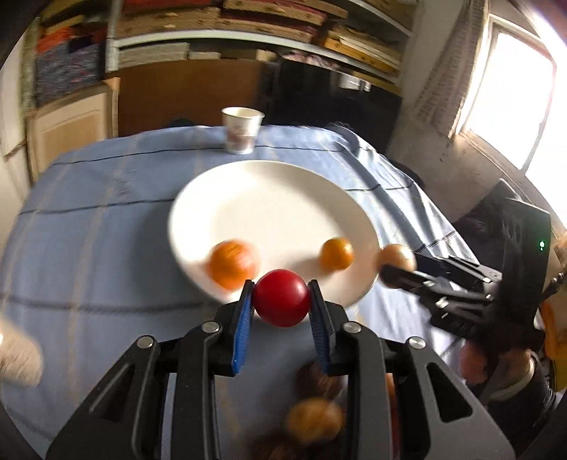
Input: depth of the white plate at [282, 208]
(Unit: cm) Answer in JSON.
Output: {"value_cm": 31.2}
Input: Width of the small red fruit at [280, 296] greater than 2 centimeters? Answer in JSON.
Output: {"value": true}
Input: What distance separates the small red fruit at [280, 296] from the camera in cm? Answer in JSON.
Output: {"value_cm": 10.3}
Input: How far is the paper cup at [243, 122] from where the picture was taken in cm? Answer in JSON.
Output: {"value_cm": 35.6}
